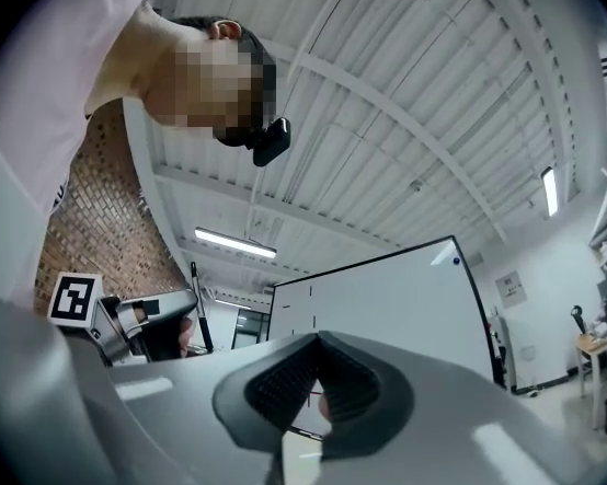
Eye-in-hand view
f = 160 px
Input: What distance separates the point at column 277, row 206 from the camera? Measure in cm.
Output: Around 206.5 centimeters.
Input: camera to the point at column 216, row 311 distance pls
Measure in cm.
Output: 432.9 centimeters or so.
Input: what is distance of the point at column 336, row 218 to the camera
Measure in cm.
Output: I'd estimate 230.1 centimeters.
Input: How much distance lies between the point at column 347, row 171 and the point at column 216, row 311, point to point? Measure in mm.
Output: I get 4874 millimeters.
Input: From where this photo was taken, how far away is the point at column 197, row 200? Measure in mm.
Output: That's 2209 millimeters.
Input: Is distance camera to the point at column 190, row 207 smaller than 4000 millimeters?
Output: Yes.
